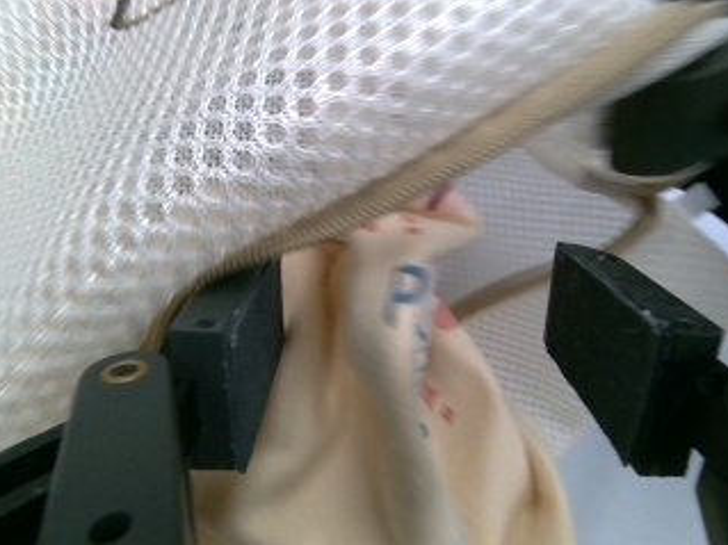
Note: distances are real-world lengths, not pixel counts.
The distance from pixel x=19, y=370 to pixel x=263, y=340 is 6.5 cm.
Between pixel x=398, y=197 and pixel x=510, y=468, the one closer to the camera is pixel x=398, y=197.
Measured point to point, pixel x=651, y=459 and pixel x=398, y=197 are 6.5 cm apart.
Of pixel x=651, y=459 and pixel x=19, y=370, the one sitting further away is pixel x=19, y=370.
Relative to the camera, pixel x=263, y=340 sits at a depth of 9.2 cm.
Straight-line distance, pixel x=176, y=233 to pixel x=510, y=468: 12.7 cm.
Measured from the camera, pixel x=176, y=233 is 10.4 cm away.
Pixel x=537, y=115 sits 9.4 cm from the camera.
